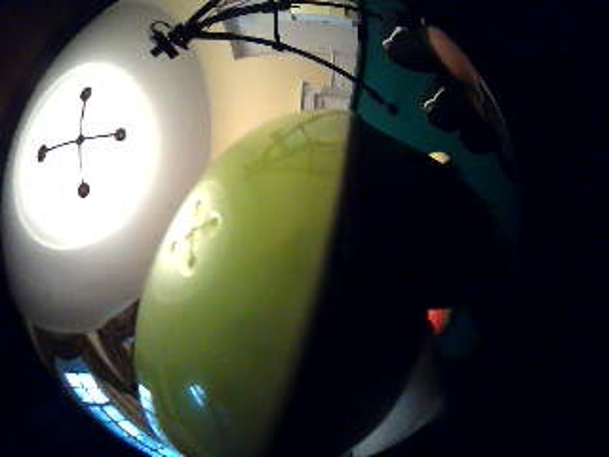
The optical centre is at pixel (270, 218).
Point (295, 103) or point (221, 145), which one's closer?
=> point (295, 103)
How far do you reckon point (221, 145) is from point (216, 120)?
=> 0.67 m
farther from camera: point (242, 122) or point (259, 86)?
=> point (242, 122)
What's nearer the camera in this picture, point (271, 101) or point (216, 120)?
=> point (271, 101)
